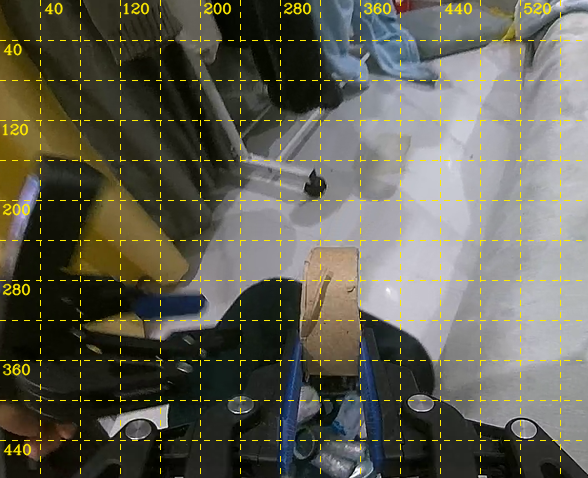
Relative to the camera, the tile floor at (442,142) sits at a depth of 77.1 cm.
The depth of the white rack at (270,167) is 78.8 cm.
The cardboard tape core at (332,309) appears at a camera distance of 11.2 cm.
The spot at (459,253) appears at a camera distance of 60.4 cm.
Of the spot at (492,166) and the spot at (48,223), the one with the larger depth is the spot at (492,166).
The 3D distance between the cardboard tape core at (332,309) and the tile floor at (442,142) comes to 79.4 cm.
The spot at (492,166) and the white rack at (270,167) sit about 52.6 cm from each other.
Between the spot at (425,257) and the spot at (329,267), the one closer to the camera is the spot at (329,267).
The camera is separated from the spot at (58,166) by 10.1 cm.
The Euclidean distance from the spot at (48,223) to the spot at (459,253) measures 64.9 cm.
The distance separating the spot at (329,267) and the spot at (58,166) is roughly 10.6 cm.
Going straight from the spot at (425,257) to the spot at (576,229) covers 48.2 cm.
